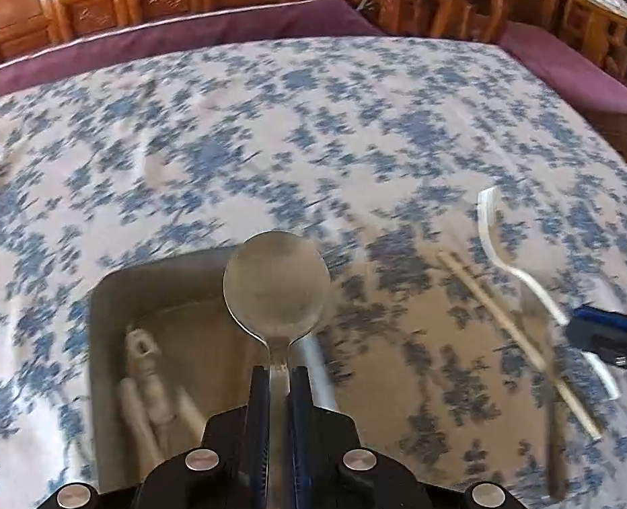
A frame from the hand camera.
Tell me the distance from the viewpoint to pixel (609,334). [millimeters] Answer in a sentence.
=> The distance between the lens and pixel (609,334) is 175 mm.
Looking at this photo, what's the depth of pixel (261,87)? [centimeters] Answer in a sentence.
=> Pixel (261,87) has a depth from the camera of 49.3 cm.
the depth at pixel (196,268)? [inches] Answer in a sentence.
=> From the lens, pixel (196,268) is about 10.0 in away.
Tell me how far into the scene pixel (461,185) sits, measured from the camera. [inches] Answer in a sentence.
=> In this image, the depth of pixel (461,185) is roughly 15.3 in.
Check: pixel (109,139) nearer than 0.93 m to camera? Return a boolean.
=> True
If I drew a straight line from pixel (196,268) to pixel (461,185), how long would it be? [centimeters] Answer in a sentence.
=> The segment joining pixel (196,268) and pixel (461,185) has a length of 27.0 cm.
